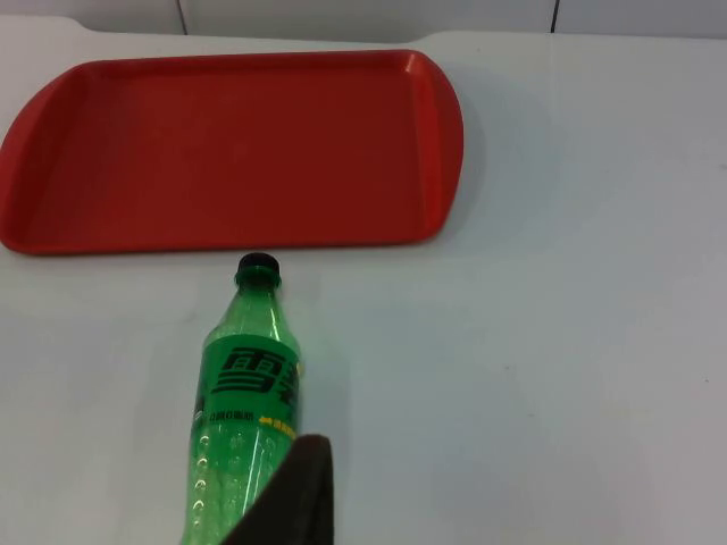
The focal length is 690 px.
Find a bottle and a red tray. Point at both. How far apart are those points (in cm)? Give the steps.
Bottle: pixel (243, 422), depth ~ 37.3 cm
Red tray: pixel (297, 148), depth ~ 61.5 cm
Difference in the image plane ~ 19.9 cm
Depth difference = 61.5 - 37.3 = 24.2 cm
Total distance = sqrt(difference in the image plane**2 + depth difference**2) = sqrt(19.9**2 + 24.2**2) = 31.3 cm
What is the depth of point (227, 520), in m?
0.349
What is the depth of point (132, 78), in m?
0.695
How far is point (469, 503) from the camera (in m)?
0.397
